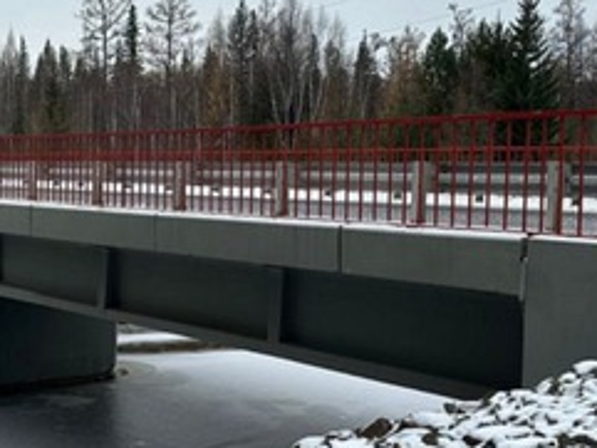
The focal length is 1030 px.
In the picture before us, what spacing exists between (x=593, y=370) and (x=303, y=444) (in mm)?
2160

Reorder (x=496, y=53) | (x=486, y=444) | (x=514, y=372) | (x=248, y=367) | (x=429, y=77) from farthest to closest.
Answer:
1. (x=429, y=77)
2. (x=496, y=53)
3. (x=248, y=367)
4. (x=514, y=372)
5. (x=486, y=444)

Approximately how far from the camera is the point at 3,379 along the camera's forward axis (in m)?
23.2

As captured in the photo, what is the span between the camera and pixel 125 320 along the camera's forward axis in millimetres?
14608

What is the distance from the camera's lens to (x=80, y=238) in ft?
46.1

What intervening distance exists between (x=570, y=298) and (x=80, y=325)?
1782 cm

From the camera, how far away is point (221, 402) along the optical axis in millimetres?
22331

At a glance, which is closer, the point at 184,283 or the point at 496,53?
the point at 184,283

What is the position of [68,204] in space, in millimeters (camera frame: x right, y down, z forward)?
(-3418, -308, 15149)

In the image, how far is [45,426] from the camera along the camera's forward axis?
19.8 meters

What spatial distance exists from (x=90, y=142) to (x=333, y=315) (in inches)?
255

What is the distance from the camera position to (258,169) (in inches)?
519

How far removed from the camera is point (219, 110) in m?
62.3

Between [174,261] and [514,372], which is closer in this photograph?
[514,372]

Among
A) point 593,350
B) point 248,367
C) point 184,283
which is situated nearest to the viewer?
point 593,350

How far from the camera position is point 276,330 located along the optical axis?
40.5ft

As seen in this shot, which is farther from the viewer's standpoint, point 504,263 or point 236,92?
point 236,92

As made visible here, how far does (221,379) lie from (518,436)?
19143mm

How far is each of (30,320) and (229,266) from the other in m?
12.2

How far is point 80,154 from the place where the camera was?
14.7 m

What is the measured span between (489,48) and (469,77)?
450 cm

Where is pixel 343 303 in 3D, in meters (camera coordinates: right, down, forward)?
(0.48, 0.90, 11.86)

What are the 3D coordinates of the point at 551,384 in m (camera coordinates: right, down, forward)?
(1.82, 1.19, 7.94)
